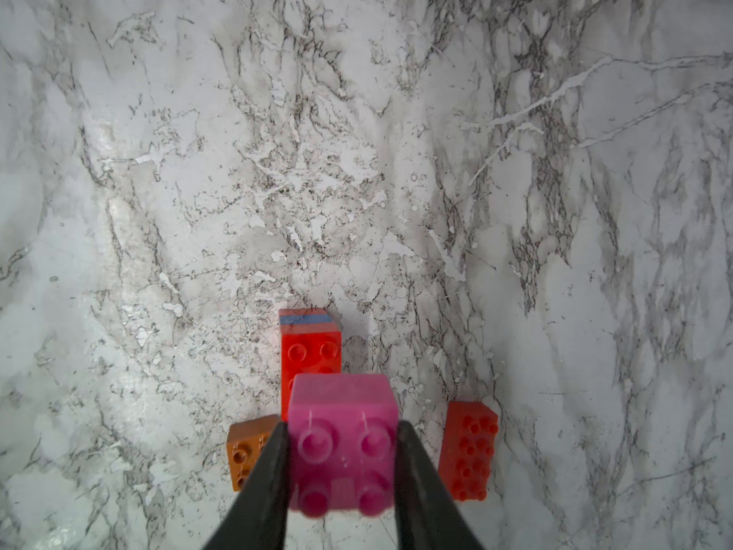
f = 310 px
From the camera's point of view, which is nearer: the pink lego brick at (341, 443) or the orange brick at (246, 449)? The pink lego brick.
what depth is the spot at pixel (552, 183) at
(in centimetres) 27.5 centimetres.
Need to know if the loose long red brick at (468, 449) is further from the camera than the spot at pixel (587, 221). No.
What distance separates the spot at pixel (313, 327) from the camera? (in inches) 6.9 inches.
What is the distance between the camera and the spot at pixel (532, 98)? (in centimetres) 26.2 centimetres.
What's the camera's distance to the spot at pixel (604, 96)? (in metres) 0.285 metres.
